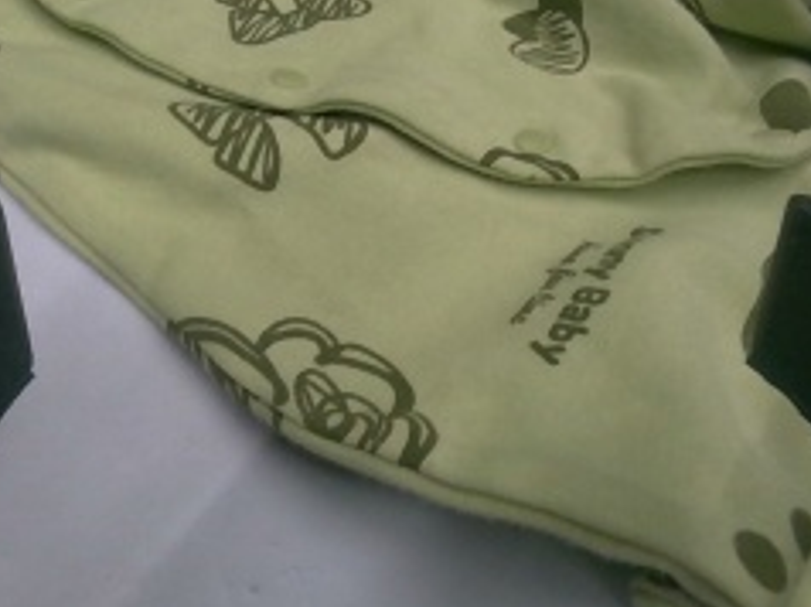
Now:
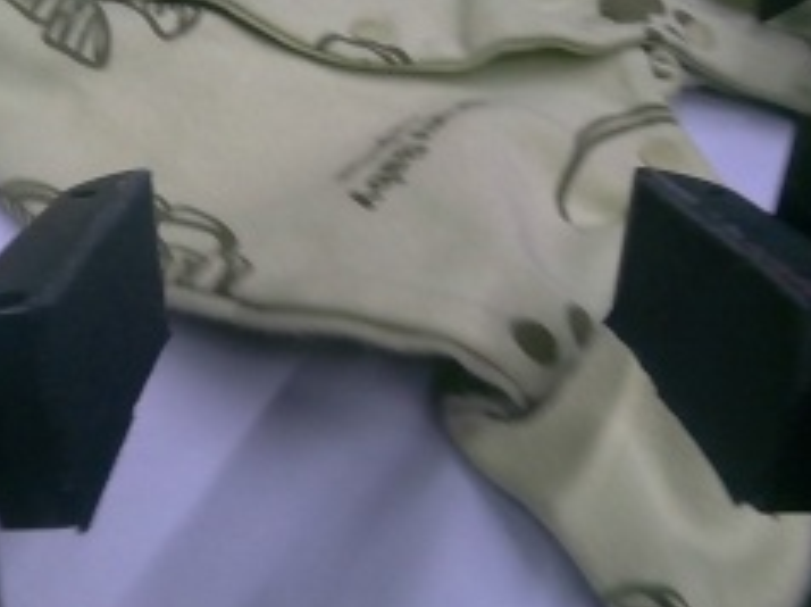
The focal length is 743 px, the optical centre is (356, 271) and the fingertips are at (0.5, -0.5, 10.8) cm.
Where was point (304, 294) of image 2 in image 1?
[499, 478]
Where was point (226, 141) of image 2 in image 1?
[395, 271]
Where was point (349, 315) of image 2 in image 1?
[551, 512]
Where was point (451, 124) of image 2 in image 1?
[629, 258]
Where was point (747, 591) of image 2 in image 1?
out of view
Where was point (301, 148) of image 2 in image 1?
[470, 279]
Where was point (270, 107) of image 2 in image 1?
[438, 232]
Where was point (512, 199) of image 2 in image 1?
[710, 360]
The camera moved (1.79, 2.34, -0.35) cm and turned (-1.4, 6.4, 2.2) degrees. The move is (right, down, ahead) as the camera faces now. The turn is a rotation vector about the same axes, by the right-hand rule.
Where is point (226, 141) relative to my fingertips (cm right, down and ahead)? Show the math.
Match in image 1: (395, 271)
Lens distortion: small
Corrected for the turn = (395, 271) rotated by (1.4, -6.4, -2.2) degrees = (312, 253)
Disparity in y = 253 - 141 = 112 px
Pixels from centre = 253 - 271 = -18 px
Depth = (focal length * move down - pixels from centre * move ahead) / disparity = (743 * 2.34 - (-18) * (-0.35)) / 112 = (1738.62 - 6.3) / 112 = 1732.32 / 112 = 15.5 cm
Right of the camera = (x - centre x) * depth / focal length = (226 - 356) * 15.5 / 743 = -2.7 cm
Down from the camera = (y - centre y) * depth / focal length = (141 - 271) * 15.5 / 743 = -2.7 cm
Offset = (right, down, depth) - fingertips = (-2.7, -2.7, 15.5) - (0.5, -0.5, 10.8) = (-3.2, -2.2, 4.7) cm
Would the fingertips close on that exact spot? no
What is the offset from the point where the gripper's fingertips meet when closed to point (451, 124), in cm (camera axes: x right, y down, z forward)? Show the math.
Match in image 1: (629, 258)
Lens distortion: small
Corrected for the turn = (629, 258) rotated by (1.4, -6.4, -2.2) degrees = (537, 232)
Disparity in y = 232 - 124 = 108 px
Pixels from centre = 232 - 271 = -39 px
Depth = (focal length * move down - pixels from centre * move ahead) / disparity = (743 * 2.34 - (-39) * (-0.35)) / 108 = (1738.62 - 13.65) / 108 = 1724.97 / 108 = 16.0 cm
Right of the camera = (x - centre x) * depth / focal length = (451 - 356) * 16.0 / 743 = 2.0 cm
Down from the camera = (y - centre y) * depth / focal length = (124 - 271) * 16.0 / 743 = -3.2 cm
Offset = (right, down, depth) - fingertips = (2.0, -3.2, 16.0) - (0.5, -0.5, 10.8) = (1.5, -2.7, 5.2) cm
Would the fingertips close on that exact spot? no
